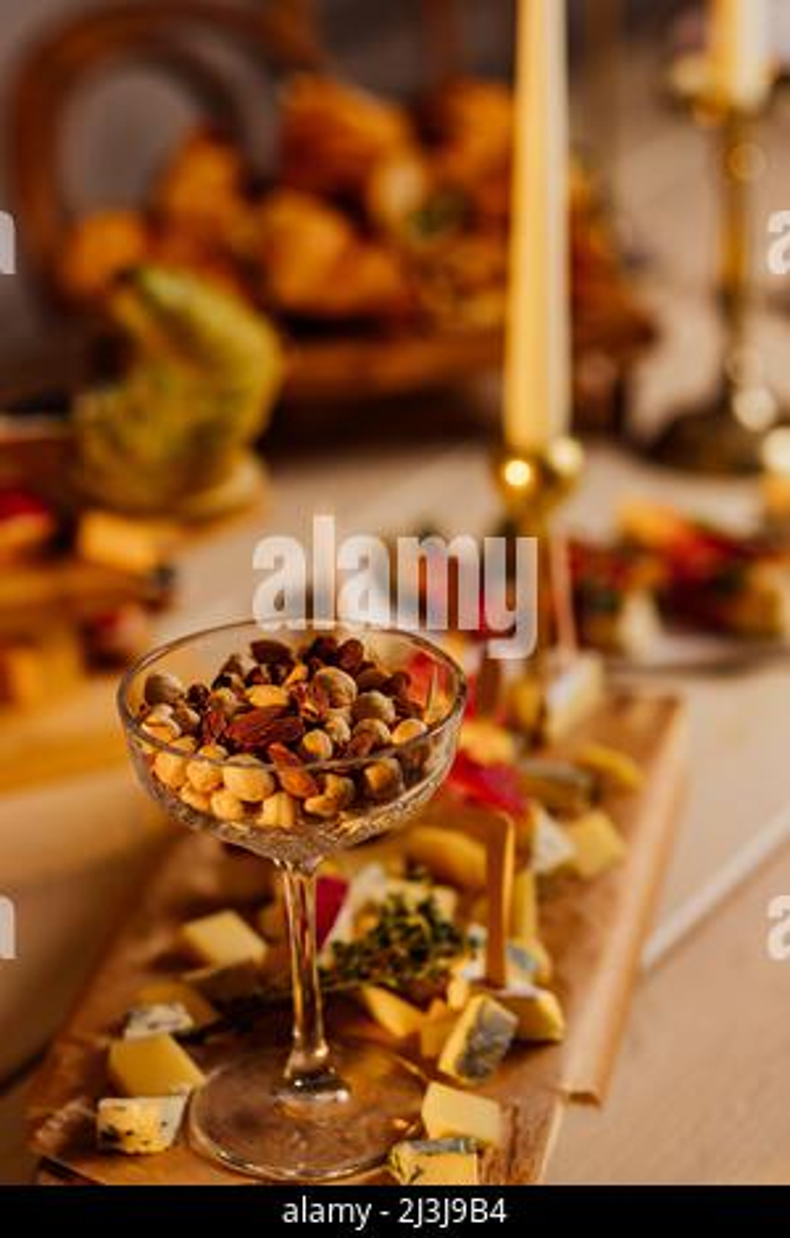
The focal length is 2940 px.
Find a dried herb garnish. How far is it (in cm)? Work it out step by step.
Pixel: (398, 949)
Endpoints: (325, 973), (456, 928)
Span in pixels = sqrt((456 - 325)**2 + (973 - 928)**2) = 139 px
Actual span ~ 4.3 cm
Depth = focal length * actual span / span in pixels = 2940 * 4.3 / 139 = 90.9 cm
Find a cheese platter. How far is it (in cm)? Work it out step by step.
Pixel: (377, 1012)
Endpoints: (30, 1112), (662, 870)
Span in pixels = sqrt((662 - 30)**2 + (1112 - 870)**2) = 677 px
Actual span ~ 21.1 cm
Depth = focal length * actual span / span in pixels = 2940 * 21.1 / 677 = 91.6 cm
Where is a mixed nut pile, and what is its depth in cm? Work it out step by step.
Pixel: (288, 733)
Endpoints: (146, 733), (425, 725)
Span in pixels = sqrt((425 - 146)**2 + (733 - 725)**2) = 279 px
Actual span ~ 7.6 cm
Depth = focal length * actual span / span in pixels = 2940 * 7.6 / 279 = 80.1 cm
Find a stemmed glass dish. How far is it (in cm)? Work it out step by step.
Pixel: (298, 838)
Endpoints: (283, 628), (309, 1176)
Span in pixels = sqrt((309 - 283)**2 + (1176 - 628)**2) = 549 px
Actual span ~ 15.6 cm
Depth = focal length * actual span / span in pixels = 2940 * 15.6 / 549 = 83.5 cm
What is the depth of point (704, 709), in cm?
114.4
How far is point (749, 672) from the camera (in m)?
1.171
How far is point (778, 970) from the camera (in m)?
0.973
